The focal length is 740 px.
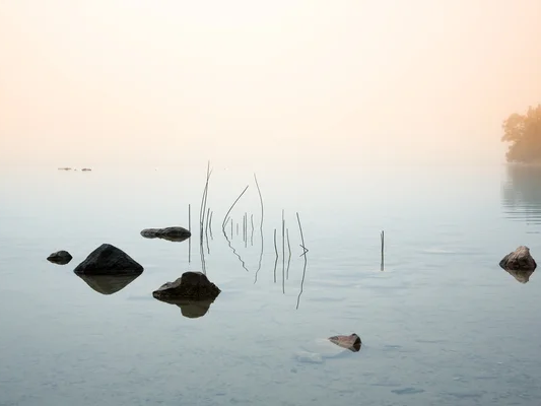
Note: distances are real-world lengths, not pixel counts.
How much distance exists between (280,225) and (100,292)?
16.6 meters

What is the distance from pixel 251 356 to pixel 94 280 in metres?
7.70

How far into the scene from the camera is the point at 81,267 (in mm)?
18496

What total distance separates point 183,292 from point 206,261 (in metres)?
6.10

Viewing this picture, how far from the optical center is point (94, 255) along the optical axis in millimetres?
18619

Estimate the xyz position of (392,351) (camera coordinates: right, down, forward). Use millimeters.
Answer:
(1832, 2237, 11062)

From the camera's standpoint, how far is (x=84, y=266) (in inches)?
725

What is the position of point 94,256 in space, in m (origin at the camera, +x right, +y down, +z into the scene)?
(-4.41, 1.34, 18.56)

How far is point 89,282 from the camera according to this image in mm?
17336

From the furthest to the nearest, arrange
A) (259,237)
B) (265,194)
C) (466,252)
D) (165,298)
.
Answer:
(265,194) > (259,237) > (466,252) > (165,298)

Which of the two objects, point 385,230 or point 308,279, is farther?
point 385,230

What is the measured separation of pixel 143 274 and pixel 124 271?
507mm

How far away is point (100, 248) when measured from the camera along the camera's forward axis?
62.2 ft

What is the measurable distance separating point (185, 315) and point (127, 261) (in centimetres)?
532

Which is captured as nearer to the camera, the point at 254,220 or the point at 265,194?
the point at 254,220

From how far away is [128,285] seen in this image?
16936 mm

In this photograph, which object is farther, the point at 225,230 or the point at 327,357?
the point at 225,230

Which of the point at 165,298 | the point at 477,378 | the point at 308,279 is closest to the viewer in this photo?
the point at 477,378

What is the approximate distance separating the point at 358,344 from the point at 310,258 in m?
10.3

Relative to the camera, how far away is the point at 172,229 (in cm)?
2660

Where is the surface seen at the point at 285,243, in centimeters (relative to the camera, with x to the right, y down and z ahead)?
(52, 137, 2522)

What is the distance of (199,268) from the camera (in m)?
20.0

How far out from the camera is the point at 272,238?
1082 inches
